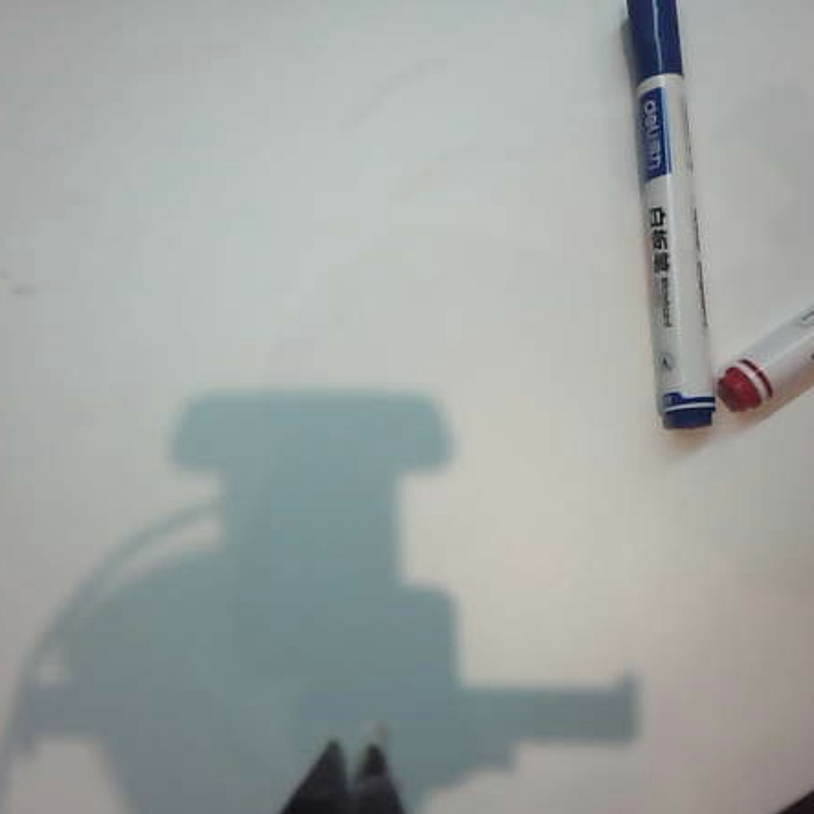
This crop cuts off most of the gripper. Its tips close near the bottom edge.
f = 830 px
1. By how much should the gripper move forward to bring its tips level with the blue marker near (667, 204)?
8.1 inches
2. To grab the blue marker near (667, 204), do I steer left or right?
right
